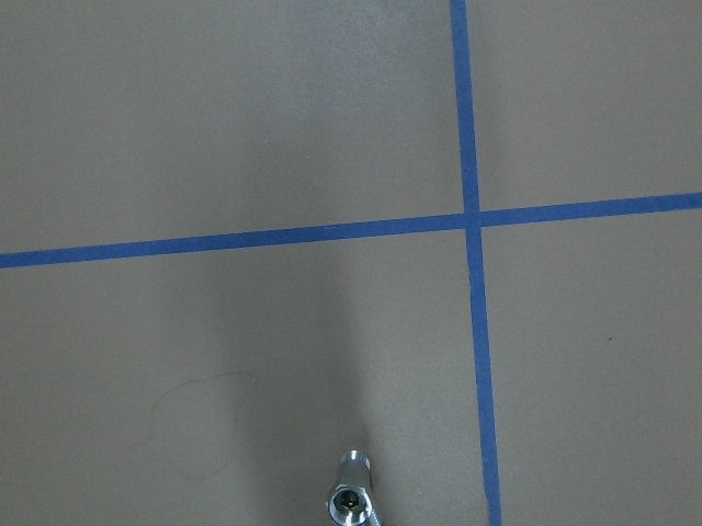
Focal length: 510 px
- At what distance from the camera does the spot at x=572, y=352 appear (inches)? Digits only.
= 12.9
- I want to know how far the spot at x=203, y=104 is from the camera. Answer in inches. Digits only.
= 13.2
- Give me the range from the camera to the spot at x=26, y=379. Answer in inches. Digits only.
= 13.9
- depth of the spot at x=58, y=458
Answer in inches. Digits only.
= 14.0
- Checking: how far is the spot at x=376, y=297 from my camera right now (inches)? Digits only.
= 13.2
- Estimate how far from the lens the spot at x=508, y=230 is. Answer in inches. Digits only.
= 12.9
